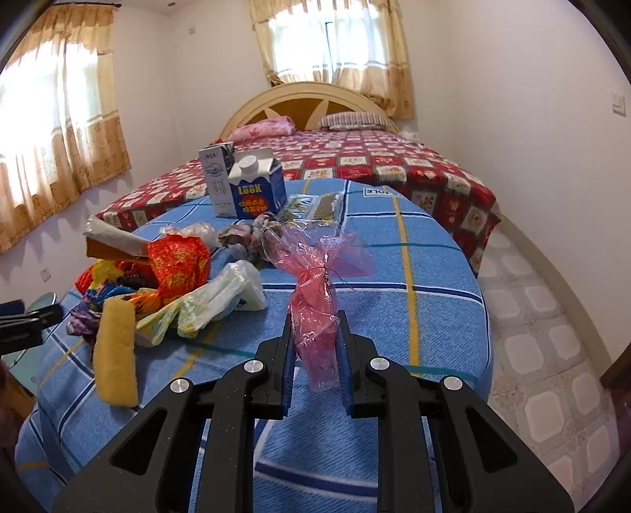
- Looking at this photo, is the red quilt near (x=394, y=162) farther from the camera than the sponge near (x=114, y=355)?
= yes
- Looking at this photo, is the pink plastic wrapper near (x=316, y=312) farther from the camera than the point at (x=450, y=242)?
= no
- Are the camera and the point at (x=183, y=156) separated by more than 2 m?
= yes
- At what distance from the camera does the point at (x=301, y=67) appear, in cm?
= 195.0
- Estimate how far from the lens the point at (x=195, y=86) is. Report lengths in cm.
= 208.4
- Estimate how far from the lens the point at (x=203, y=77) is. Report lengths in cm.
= 202.4
